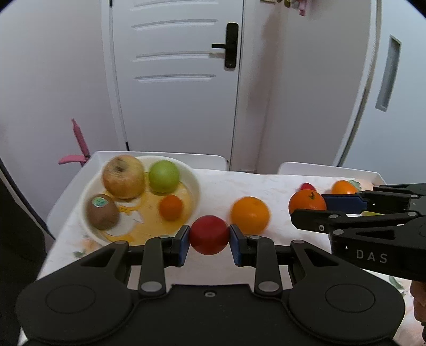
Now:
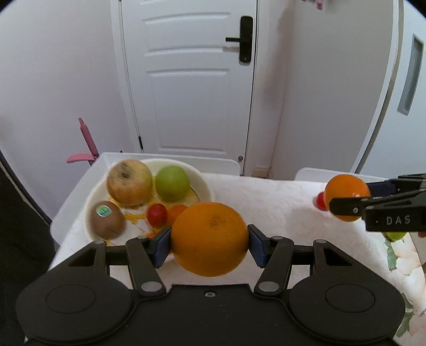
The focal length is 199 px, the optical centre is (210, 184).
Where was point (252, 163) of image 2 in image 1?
[238, 166]
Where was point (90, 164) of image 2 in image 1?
[82, 164]
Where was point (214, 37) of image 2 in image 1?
[201, 43]
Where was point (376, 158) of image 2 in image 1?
[356, 153]
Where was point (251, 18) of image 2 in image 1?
[236, 24]
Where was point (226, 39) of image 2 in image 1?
[212, 45]
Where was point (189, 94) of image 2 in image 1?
[176, 99]
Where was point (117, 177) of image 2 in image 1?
[112, 170]
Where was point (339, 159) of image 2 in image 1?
[321, 156]
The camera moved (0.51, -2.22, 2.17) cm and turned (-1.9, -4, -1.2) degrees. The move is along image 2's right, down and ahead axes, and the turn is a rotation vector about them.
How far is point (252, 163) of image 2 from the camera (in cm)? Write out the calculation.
Same point in image 1: (238, 166)
Lens distortion: small
With the camera's turn undone = (238, 166) rotated by (1.9, 4, 1.2) degrees = (253, 160)
Shift in y = 160 − 163 = -3 px, too small to triangulate
Estimated depth ≈ 138.5 cm
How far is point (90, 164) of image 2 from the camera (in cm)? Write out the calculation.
Same point in image 1: (82, 164)
Lens distortion: too large to triangulate
Estimated depth ≈ 50.0 cm
